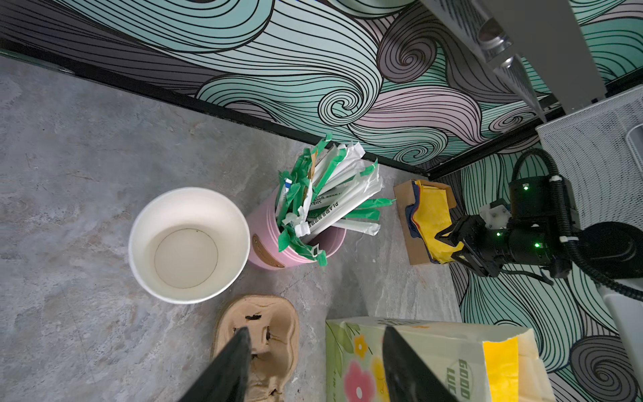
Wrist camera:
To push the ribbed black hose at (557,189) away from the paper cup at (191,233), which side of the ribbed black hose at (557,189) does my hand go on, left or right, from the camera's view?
left
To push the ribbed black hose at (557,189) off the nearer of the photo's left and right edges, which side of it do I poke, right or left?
left
